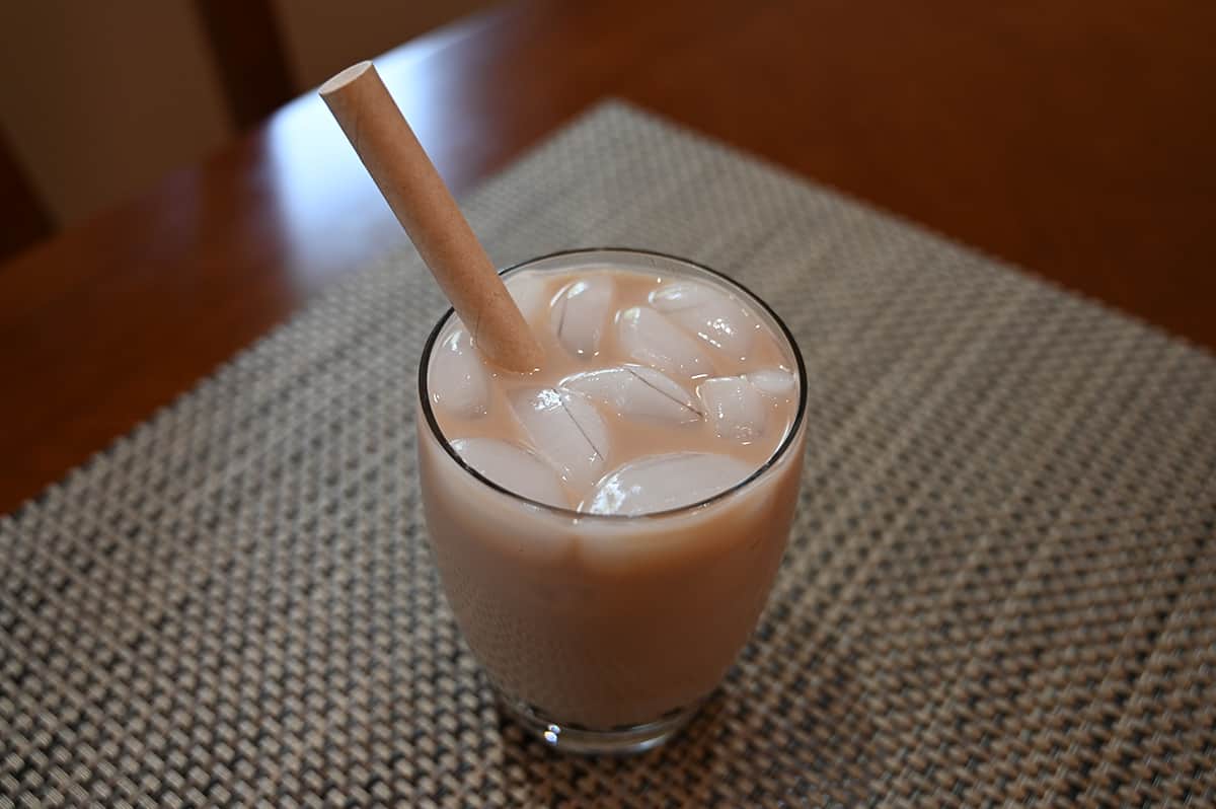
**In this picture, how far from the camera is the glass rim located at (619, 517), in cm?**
Looks like 32.1 cm.

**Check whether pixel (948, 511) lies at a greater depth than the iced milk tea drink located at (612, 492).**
yes

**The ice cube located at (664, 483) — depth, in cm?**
Looks like 33.4 cm.

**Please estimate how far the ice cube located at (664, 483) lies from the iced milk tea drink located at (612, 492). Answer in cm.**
Estimated: 1.1 cm.

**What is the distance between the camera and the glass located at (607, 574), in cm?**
Somewhere near 33.1 cm.

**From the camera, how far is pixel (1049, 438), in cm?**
Close to 45.6 cm.

